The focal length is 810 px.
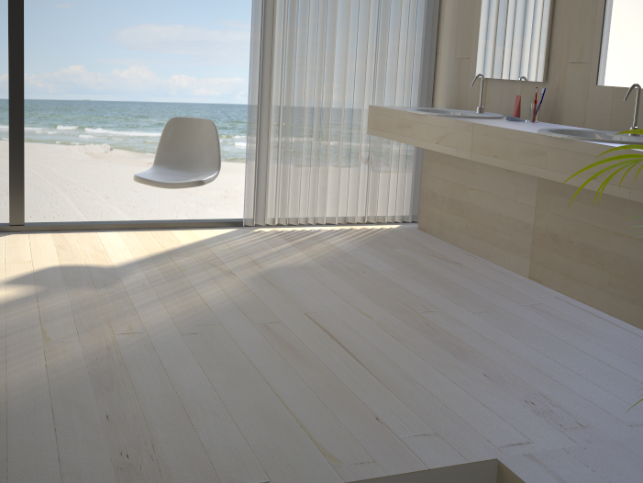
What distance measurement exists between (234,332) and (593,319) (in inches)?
60.3

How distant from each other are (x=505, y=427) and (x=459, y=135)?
1844 mm

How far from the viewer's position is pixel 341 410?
2428mm

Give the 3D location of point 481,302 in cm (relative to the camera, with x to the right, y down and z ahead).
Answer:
(71, 27, 361)

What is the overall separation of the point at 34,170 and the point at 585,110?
39.9 feet

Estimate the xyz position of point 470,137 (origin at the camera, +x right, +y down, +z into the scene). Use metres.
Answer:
(0.70, -0.49, 3.79)

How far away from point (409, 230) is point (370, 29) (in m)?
1.27

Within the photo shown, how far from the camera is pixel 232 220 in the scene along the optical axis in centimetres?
492

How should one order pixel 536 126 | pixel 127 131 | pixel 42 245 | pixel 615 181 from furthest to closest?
1. pixel 127 131
2. pixel 42 245
3. pixel 536 126
4. pixel 615 181

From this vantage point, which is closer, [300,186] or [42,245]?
[42,245]

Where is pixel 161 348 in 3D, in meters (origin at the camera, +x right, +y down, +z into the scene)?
(-0.55, 0.37, 2.86)

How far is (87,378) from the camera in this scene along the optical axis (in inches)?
101

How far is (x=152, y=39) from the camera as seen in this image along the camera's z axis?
46.9ft

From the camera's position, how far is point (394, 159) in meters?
5.09

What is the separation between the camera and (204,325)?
3121 mm

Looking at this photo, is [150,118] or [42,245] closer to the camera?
[42,245]

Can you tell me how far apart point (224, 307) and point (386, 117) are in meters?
1.77

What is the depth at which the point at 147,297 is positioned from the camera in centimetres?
344

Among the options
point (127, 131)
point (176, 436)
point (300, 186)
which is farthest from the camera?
point (127, 131)

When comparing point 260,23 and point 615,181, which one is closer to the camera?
point 615,181

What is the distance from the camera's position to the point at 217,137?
4.36 m

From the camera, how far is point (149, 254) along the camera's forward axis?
4.15 metres

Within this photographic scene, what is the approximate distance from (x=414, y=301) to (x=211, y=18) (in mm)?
11858
